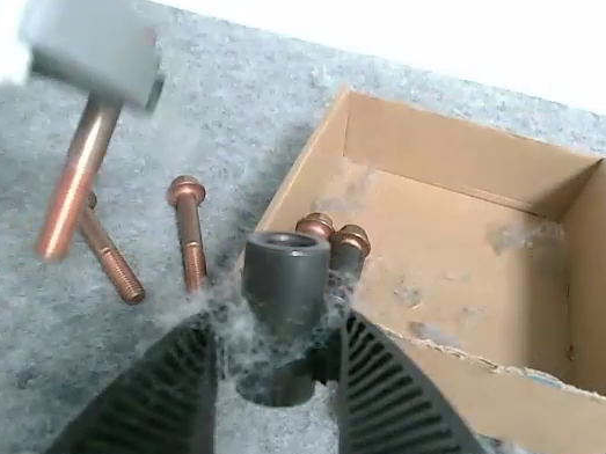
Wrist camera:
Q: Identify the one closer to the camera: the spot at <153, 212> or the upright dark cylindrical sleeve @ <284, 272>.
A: The upright dark cylindrical sleeve @ <284, 272>
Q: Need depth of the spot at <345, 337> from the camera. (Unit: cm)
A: 11.0 cm
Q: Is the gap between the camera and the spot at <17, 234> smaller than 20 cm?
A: No
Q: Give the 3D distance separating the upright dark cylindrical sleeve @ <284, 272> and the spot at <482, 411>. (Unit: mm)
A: 148 mm
